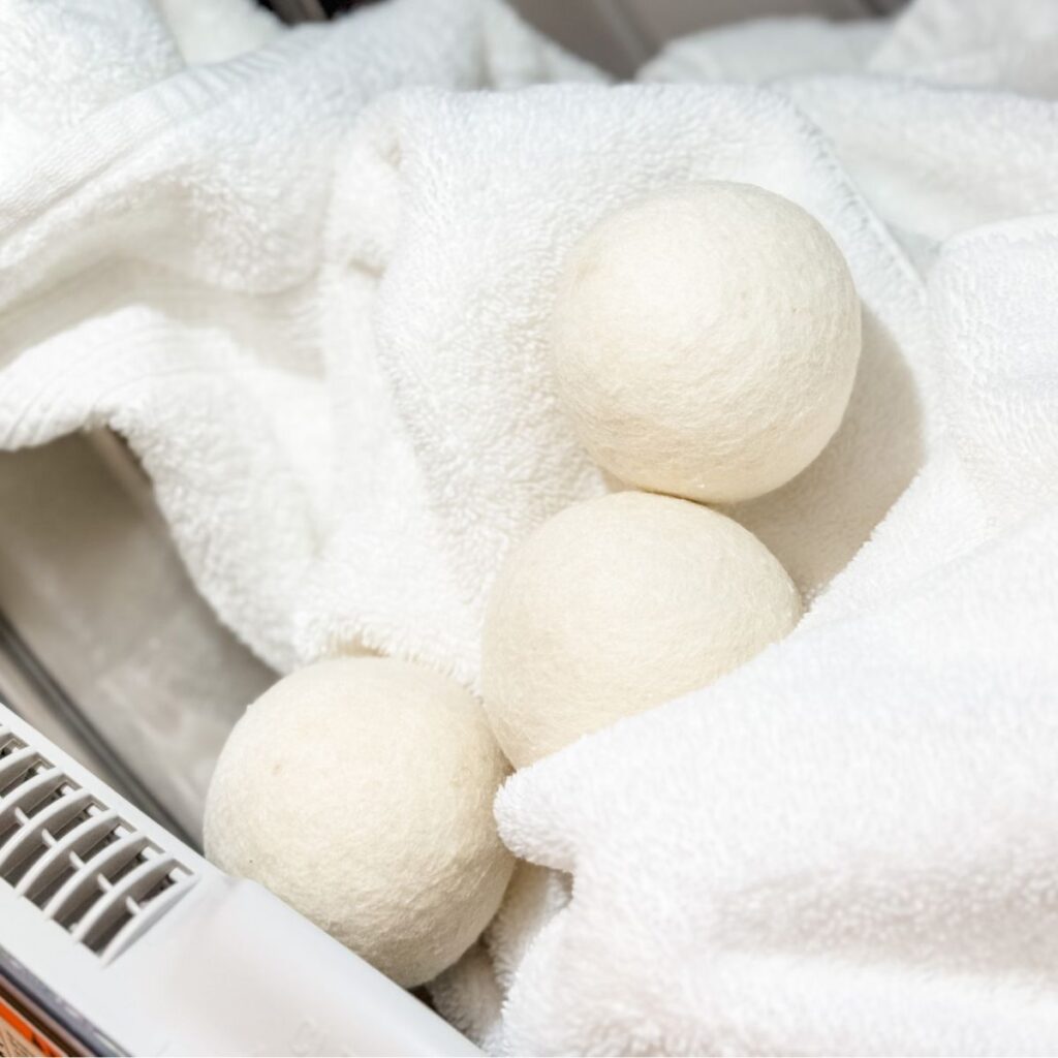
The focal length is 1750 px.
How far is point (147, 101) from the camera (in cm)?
44.5
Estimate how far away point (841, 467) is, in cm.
43.2
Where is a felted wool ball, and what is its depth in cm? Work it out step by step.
Pixel: (366, 809)
Edges: (271, 689), (471, 942)
Size in pixels = √((471 - 271)² + (942 - 689)²) = 323 px
Actual size ≈ 7.0 cm
Distance = focal length × actual size / size in pixels = 1750 × 7.0 / 323 = 37.9 cm
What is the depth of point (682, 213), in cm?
38.6
